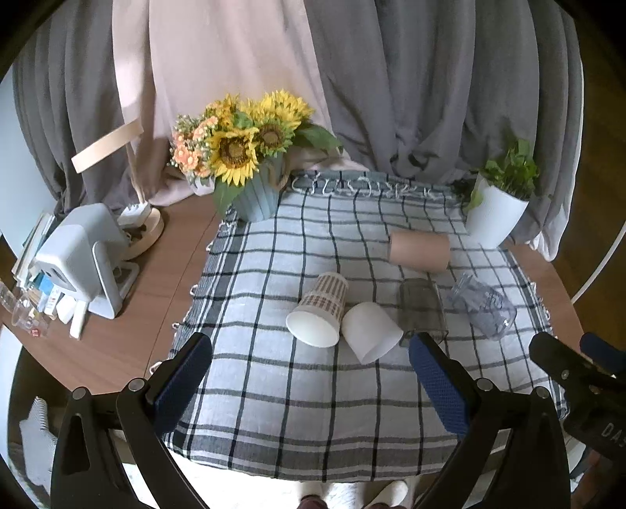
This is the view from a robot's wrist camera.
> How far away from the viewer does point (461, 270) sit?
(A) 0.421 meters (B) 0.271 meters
(A) 0.421 meters
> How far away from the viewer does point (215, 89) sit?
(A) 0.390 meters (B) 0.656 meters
(A) 0.390 meters
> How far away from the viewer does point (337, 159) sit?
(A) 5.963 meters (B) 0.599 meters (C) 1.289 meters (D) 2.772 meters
(B) 0.599 meters
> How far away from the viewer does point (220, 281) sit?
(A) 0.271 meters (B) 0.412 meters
(B) 0.412 meters
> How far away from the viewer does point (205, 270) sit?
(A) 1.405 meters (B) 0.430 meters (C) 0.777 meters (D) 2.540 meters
(B) 0.430 meters
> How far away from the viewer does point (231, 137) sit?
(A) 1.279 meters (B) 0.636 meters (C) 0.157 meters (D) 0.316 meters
(D) 0.316 meters
